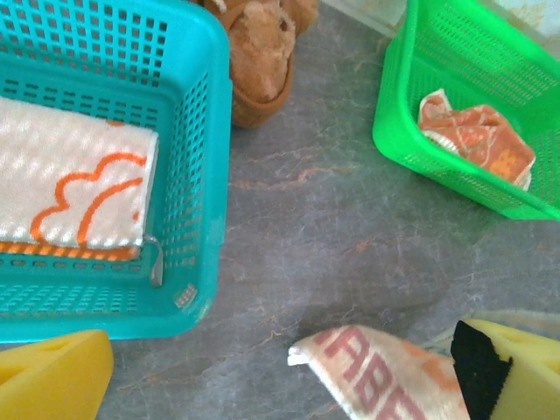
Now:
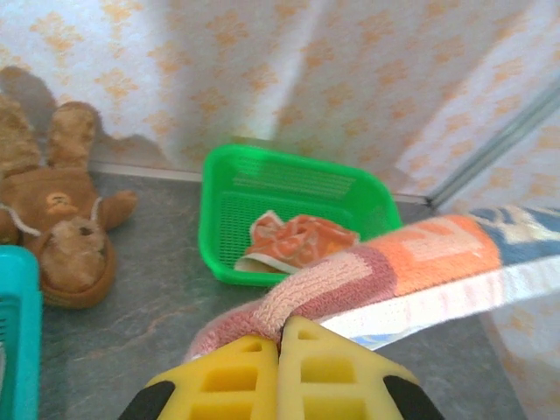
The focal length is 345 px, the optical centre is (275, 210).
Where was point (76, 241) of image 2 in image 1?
[272, 33]
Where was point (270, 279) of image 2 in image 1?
[456, 165]
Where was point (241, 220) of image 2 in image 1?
[409, 89]
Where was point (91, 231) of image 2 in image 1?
[287, 27]
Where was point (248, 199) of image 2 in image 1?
[419, 68]
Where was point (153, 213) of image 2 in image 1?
[318, 44]
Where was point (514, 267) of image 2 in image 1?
out of view
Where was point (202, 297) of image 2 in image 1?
[356, 163]
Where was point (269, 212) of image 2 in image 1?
[440, 91]
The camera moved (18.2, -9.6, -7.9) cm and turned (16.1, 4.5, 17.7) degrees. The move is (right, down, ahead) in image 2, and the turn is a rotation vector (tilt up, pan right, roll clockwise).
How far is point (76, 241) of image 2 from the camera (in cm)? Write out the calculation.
In image 1: (272, 33)
Lens distortion: small
Corrected for the turn = (272, 33) rotated by (-16.1, -4.5, -17.7) degrees = (211, 152)
Disparity in x = 211 - 76 = 135 px
Pixels from centre = 211 - 275 = -64 px
Depth = (focal length * move right - pixels from centre * move ahead) / disparity = (345 * 18.2 - (-64) * (-7.9)) / 135 = (6279 - 505.6) / 135 = 5773.4 / 135 = 42.8 cm
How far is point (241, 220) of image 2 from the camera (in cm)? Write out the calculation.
In image 1: (409, 89)
Lens distortion: small
Corrected for the turn = (409, 89) rotated by (-16.1, -4.5, -17.7) degrees = (346, 163)
Disparity in x = 346 - 241 = 105 px
Pixels from centre = 346 - 275 = 71 px
Depth = (focal length * move right - pixels from centre * move ahead) / disparity = (345 * 18.2 - 71 * (-7.9)) / 105 = (6279 - (-560.9)) / 105 = 6839.9 / 105 = 65.1 cm
